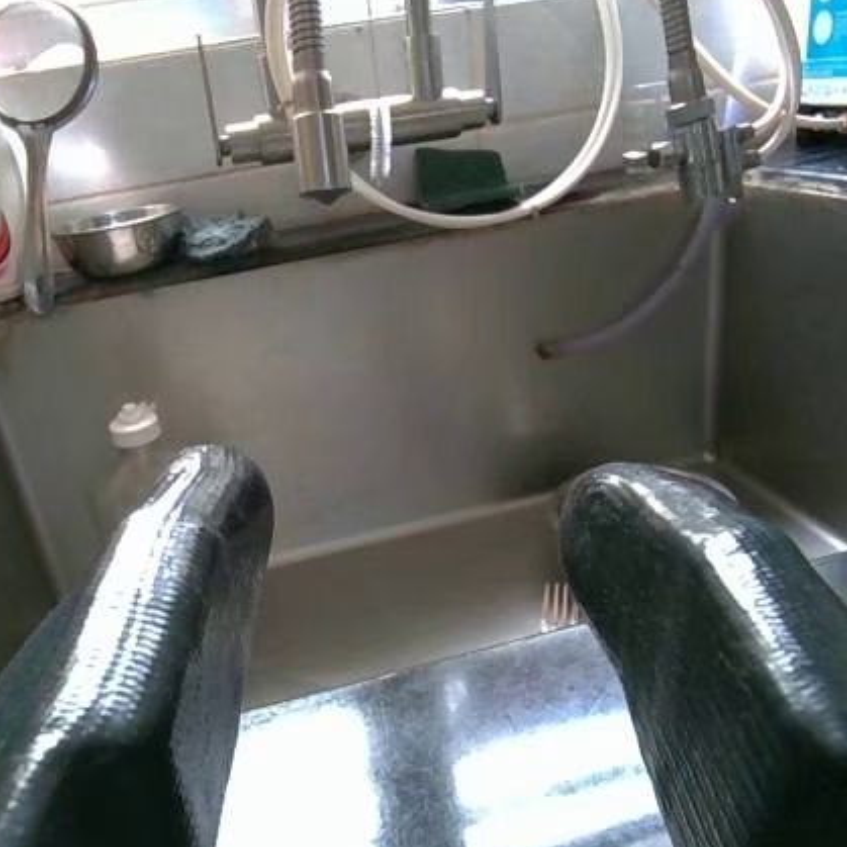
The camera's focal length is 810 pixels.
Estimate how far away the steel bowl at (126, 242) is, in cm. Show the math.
Physical span ≈ 7.6 cm
Edge pixels: (62, 255), (181, 231)
Span in pixels = √((181 − 62)² + (255 − 231)²) = 121 px
Distance from the camera = focal length × physical span / span in pixels = 810 × 7.6 / 121 = 50.9 cm
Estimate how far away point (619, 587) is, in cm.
8.8
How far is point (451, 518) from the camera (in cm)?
62.1
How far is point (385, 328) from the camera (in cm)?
55.8
